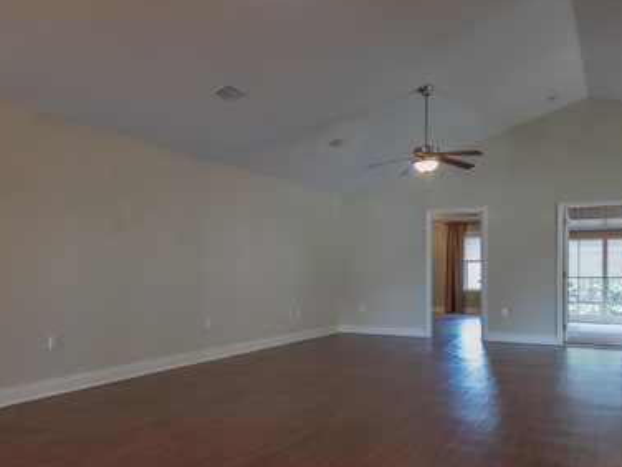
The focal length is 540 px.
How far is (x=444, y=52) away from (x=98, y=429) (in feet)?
15.4

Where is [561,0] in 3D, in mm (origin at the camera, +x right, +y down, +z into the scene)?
(2251, -2090, 5202)

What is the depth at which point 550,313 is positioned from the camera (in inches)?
341

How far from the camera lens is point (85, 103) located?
485cm

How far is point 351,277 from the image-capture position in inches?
397

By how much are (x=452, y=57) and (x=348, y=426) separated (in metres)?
3.87

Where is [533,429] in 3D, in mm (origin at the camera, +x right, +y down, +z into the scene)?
(1626, 1446, 4005)

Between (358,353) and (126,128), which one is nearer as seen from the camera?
(126,128)

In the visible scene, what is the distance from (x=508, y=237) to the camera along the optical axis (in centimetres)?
902

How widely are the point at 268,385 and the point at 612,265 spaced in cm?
1149

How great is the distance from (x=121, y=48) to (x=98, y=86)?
61 centimetres

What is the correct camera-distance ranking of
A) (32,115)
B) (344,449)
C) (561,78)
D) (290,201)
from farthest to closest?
(290,201)
(561,78)
(32,115)
(344,449)

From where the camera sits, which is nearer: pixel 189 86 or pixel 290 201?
pixel 189 86

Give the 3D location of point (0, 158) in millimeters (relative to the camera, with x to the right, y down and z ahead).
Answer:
(-2623, -633, 4449)

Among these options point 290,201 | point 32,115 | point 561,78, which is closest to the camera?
point 32,115

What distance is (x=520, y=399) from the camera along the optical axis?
16.2 feet

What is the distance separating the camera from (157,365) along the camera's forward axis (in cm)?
595

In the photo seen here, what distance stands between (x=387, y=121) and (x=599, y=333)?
237 inches

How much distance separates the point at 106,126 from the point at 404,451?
4108 mm

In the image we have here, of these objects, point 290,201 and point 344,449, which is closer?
point 344,449

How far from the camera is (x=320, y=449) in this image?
347 cm

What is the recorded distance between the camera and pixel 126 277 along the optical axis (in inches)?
220

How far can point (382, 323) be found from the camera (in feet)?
32.1
